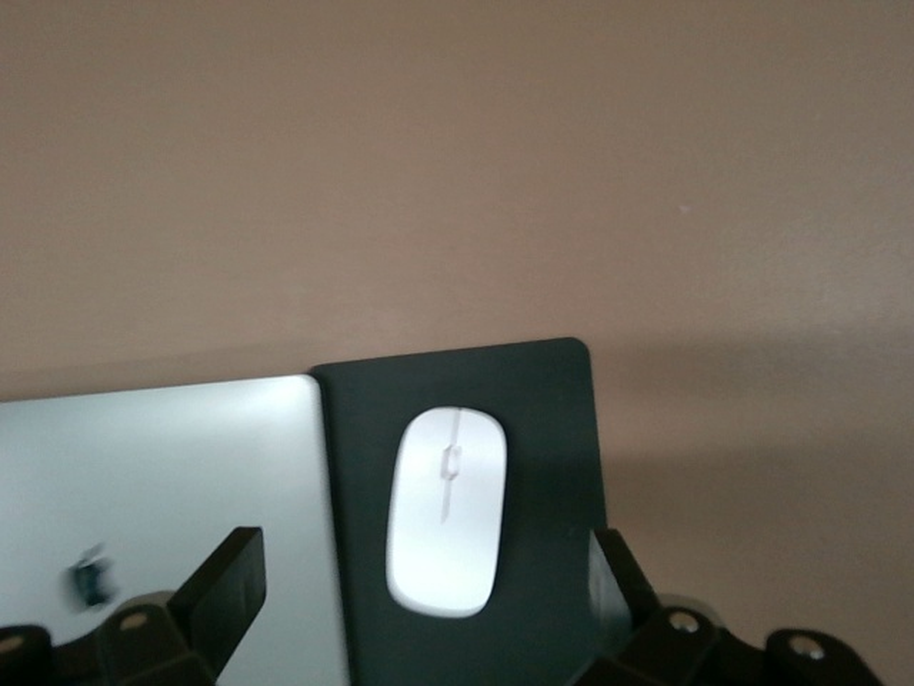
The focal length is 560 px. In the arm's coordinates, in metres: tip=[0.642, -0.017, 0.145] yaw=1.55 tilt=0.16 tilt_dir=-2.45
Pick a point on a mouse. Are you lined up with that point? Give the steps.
Mouse: at (449, 510)
Going straight down, the gripper lands at: (469, 472)
Gap right in the image ≈ -0.012 m
Gap up in the image ≈ -0.021 m
Image right, in the arm's axes = (cos(yaw), sin(yaw)) = (cos(1.55), sin(1.55)) = (0.021, 1.000)
Image up, in the arm's axes = (-sin(yaw), cos(yaw)) = (-1.000, 0.021)
Move = gap right × image right + gap up × image up = -0.012 × (0.021, 1.000) + (-0.021) × (-1.000, 0.021) = (0.021, -0.012) m
Goal = tip + move = (0.642, -0.017) + (0.021, -0.012) = (0.663, -0.029) m
Length of the move = √(0.021² + (-0.012)²) = 0.024 m
Lined up (within 0.02 m)? 0.024 ≥ 0.02, so no
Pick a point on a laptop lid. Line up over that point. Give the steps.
Laptop lid: at (157, 486)
Going straight down, the gripper lands at: (469, 472)
Gap right in the image ≈ -0.180 m
Gap up in the image ≈ -0.010 m
Image right, in the arm's axes = (cos(yaw), sin(yaw)) = (cos(1.55), sin(1.55)) = (0.021, 1.000)
Image up, in the arm's axes = (-sin(yaw), cos(yaw)) = (-1.000, 0.021)
Move = gap right × image right + gap up × image up = -0.180 × (0.021, 1.000) + (-0.010) × (-1.000, 0.021) = (0.006, -0.180) m
Goal = tip + move = (0.642, -0.017) + (0.006, -0.180) = (0.648, -0.197) m
Length of the move = √(0.006² + (-0.180)²) = 0.180 m
Lined up before the move (within 0.02 m)? 0.180 ≥ 0.02, so no
